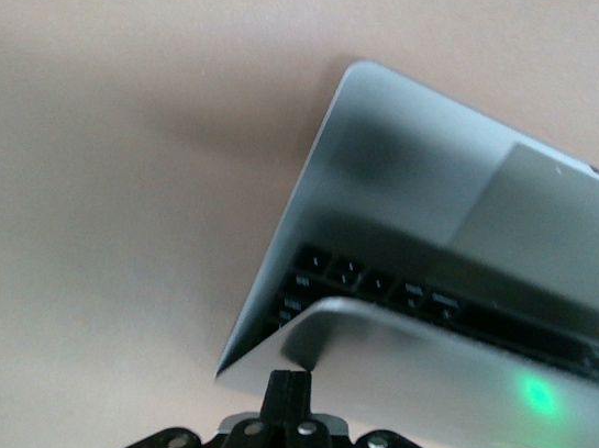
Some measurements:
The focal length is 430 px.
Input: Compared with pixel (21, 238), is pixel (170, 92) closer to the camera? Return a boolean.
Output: True
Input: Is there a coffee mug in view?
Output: No, there is no coffee mug in view.
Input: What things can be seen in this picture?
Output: A laptop, a black gripper and a pale surface.
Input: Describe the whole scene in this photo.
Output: A partly open silver laptop with black keys rests at an angle on a plain, pale surface. A green glow shows on its lid, and the black gripper of the camera's device pokes in at the bottom edge.
